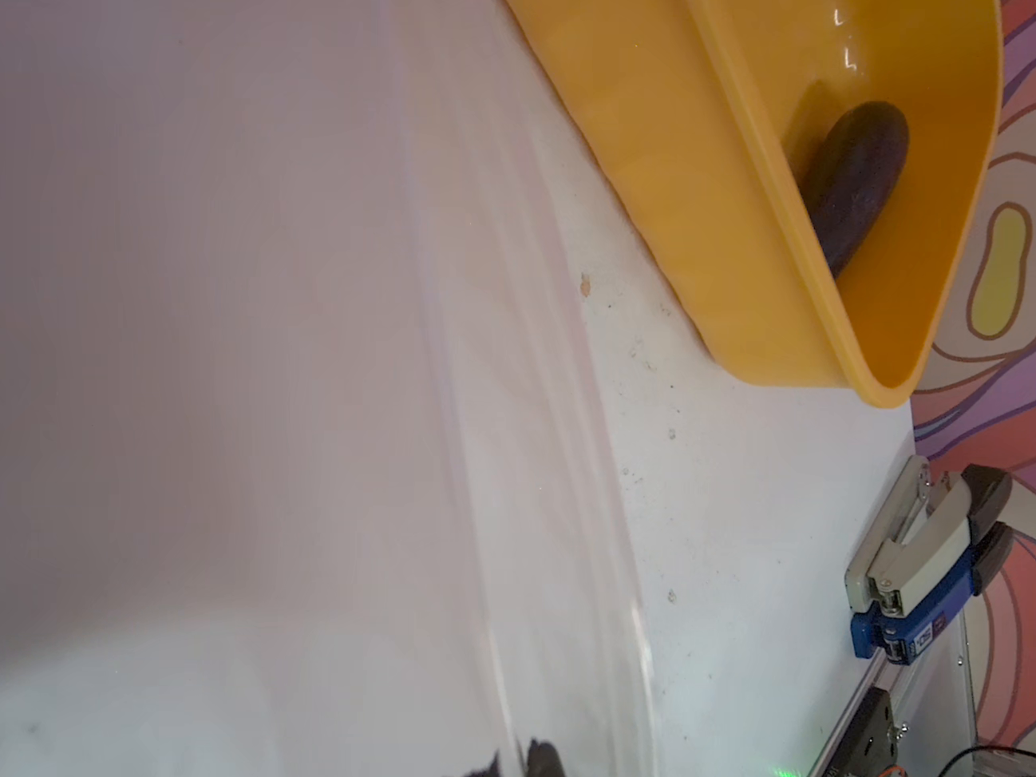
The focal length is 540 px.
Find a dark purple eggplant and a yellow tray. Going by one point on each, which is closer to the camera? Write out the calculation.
Dark purple eggplant: at (860, 160), depth ≈ 26.8 cm
Yellow tray: at (705, 87), depth ≈ 15.2 cm
Comparison: 15.2 < 26.8
Answer: yellow tray
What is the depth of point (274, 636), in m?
0.140
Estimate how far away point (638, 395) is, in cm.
22.6
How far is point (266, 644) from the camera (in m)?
0.139
